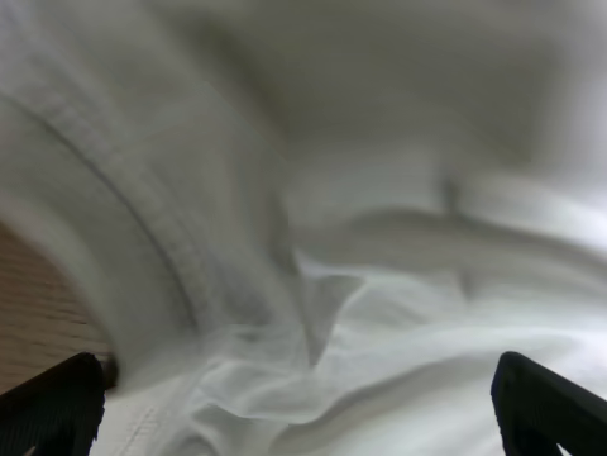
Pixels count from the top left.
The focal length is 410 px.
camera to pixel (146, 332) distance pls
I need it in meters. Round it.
about 0.13 metres
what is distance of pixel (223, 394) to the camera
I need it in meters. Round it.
about 0.14 metres
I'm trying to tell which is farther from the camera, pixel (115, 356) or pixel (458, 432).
pixel (458, 432)
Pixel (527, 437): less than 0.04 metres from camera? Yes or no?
no
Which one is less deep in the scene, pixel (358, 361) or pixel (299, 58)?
pixel (299, 58)
